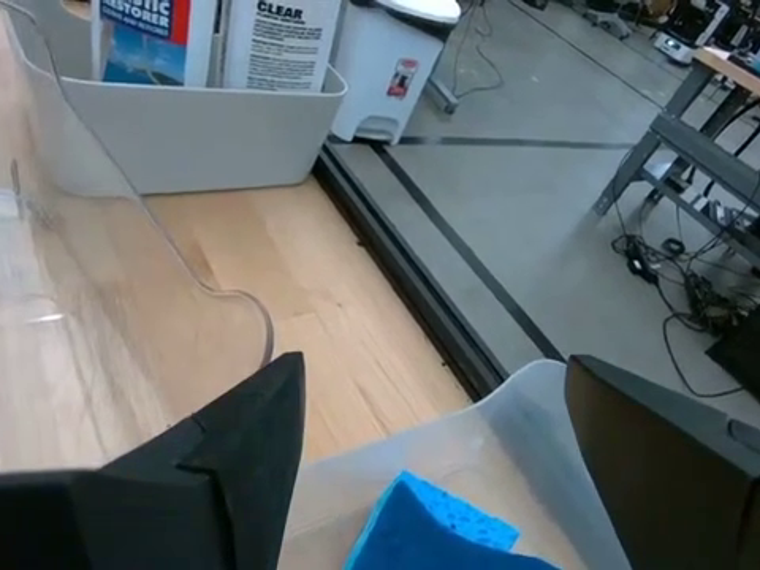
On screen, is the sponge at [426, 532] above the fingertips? no
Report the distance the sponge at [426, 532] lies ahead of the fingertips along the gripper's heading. 55 millimeters
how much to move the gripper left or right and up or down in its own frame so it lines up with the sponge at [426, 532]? right by 1 millimeter; down by 101 millimeters
